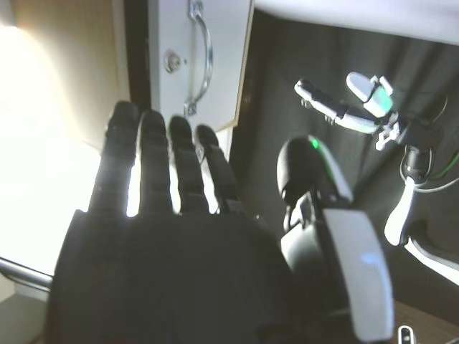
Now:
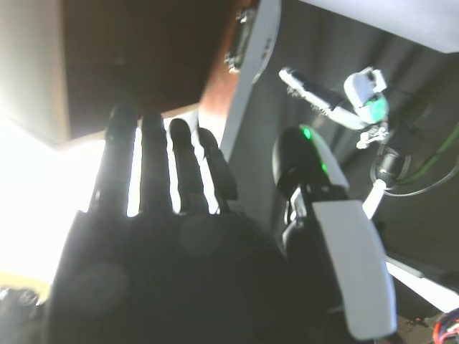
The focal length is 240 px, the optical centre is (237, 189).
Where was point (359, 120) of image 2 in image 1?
[371, 123]
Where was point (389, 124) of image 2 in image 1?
[400, 122]
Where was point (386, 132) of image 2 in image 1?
[398, 131]
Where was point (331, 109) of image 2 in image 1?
[340, 116]
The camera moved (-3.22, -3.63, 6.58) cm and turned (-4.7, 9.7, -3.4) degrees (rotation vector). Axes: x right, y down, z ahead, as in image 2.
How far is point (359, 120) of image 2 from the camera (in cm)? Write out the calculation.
Match in image 1: (371, 123)
Lens distortion: small
With the camera's turn undone = (371, 123) rotated by (4.7, -9.7, 3.4) degrees = (328, 114)
Parallax in x = 328 - 359 = -31 px
Pixels from centre = 328 - 237 = 91 px
Depth = (focal length × move right - pixels from centre × move ahead) / parallax = (240 × (-3.22) - 91 × 6.58) / (-31) = (-772.8 - 598.78) / (-31) = -1371.58 / (-31) = 44.2 cm
